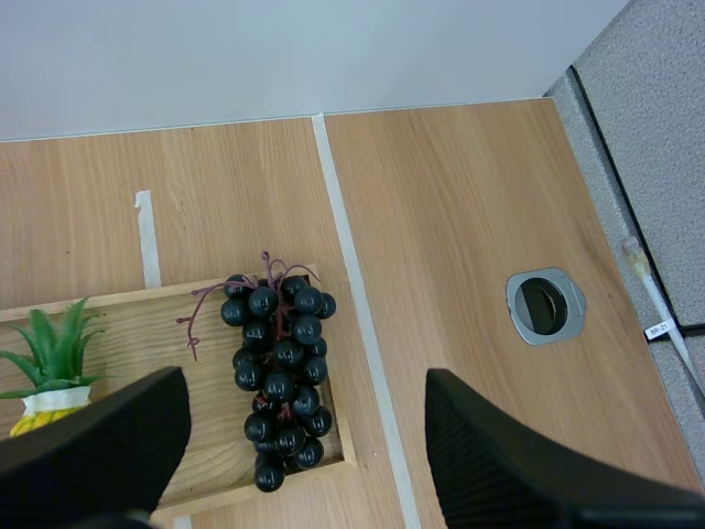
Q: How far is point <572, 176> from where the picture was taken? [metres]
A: approx. 0.448 metres
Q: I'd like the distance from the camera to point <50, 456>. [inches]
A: approx. 2.6 inches
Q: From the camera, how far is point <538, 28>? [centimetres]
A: approx. 36.6 centimetres
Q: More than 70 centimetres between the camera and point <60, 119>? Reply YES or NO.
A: NO
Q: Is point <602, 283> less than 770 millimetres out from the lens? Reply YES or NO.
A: YES
